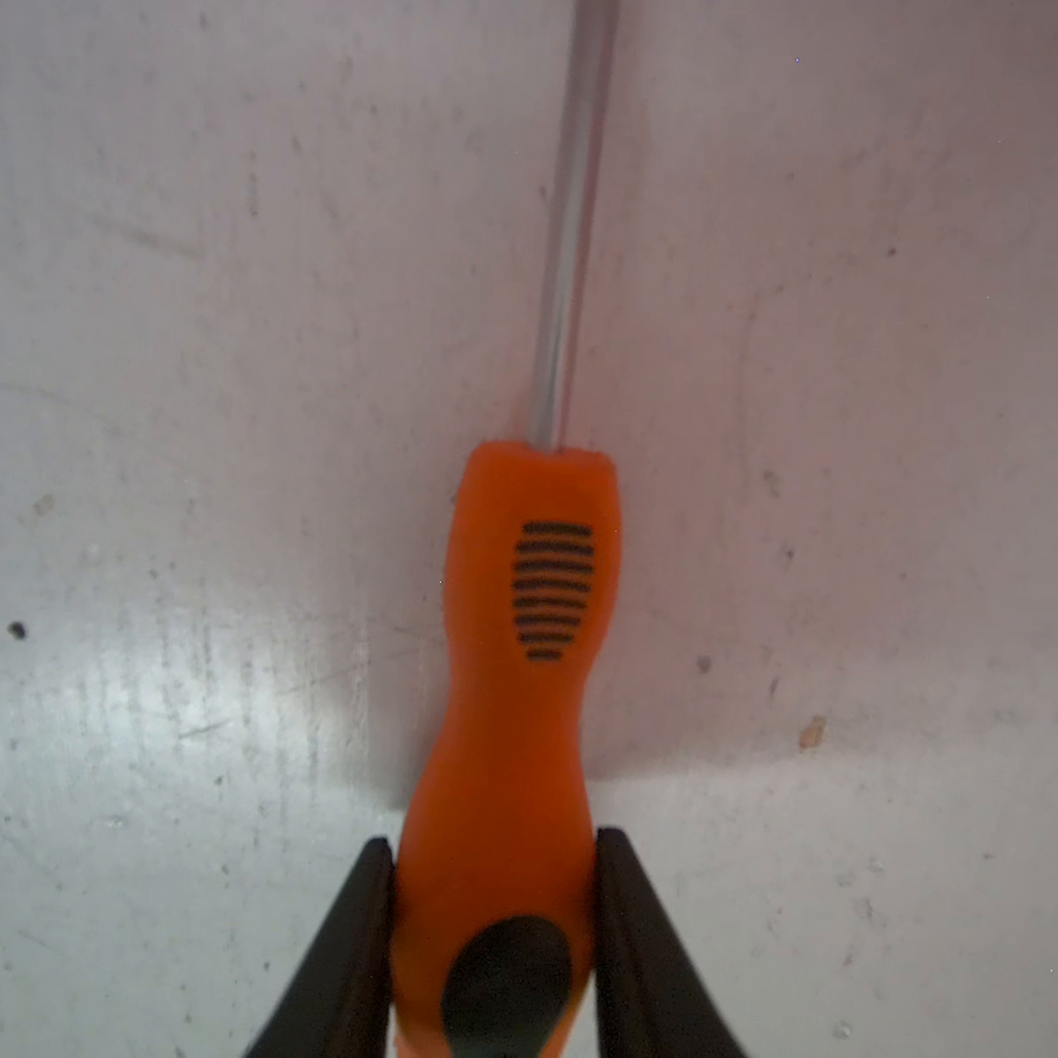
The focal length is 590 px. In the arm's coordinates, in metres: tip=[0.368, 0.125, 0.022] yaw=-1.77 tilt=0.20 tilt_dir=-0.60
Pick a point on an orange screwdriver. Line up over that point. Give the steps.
Orange screwdriver: at (496, 843)
Where the gripper would land: (506, 866)
Offset right in the picture: about -0.002 m
Offset up in the picture: about 0.017 m
Picture right, in the arm's axes = (cos(yaw), sin(yaw)) = (cos(-1.77), sin(-1.77)) = (-0.198, -0.980)
Picture up, in the arm's axes = (-sin(yaw), cos(yaw)) = (0.980, -0.198)
Move = offset right * picture right + offset up * picture up = -0.002 * (-0.198, -0.980) + 0.017 * (0.980, -0.198) = (0.017, -0.001) m
New position = tip + move = (0.368, 0.125) + (0.017, -0.001) = (0.385, 0.124) m
Length of the move = sqrt(0.017^2 + (-0.001)^2) = 0.017 m
Lined up before moving (within 0.02 m)? 0.017 < 0.02, so yes
